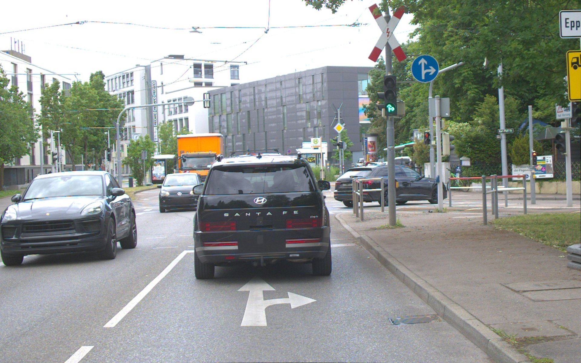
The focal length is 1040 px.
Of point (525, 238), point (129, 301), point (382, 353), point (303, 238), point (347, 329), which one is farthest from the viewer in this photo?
point (525, 238)

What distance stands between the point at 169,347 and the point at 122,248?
950 centimetres

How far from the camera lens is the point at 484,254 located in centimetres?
1483

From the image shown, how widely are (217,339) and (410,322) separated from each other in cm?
211

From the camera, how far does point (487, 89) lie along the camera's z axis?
186 ft

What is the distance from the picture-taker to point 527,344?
815cm

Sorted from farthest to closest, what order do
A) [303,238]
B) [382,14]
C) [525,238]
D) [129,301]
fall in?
1. [382,14]
2. [525,238]
3. [303,238]
4. [129,301]

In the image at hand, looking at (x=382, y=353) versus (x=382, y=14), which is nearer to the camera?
(x=382, y=353)

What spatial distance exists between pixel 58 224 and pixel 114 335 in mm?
8585

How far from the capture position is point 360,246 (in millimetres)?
18745

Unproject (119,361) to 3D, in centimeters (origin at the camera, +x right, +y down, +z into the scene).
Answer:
(-137, 147, 838)

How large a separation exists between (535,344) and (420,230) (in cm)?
1236

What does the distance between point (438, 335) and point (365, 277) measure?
484 centimetres

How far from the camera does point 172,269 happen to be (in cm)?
1615

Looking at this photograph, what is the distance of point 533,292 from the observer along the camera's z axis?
1088cm

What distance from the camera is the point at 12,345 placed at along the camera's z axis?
30.3ft

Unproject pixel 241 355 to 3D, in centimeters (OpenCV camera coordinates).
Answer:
(-39, 146, 860)

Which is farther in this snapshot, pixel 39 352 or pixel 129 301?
pixel 129 301

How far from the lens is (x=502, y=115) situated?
50.4 meters

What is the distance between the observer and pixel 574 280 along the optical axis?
11686 millimetres

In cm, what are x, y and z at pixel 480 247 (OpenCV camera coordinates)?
(291, 106, 1572)

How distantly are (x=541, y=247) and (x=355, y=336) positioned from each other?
254 inches

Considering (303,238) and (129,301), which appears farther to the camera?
(303,238)
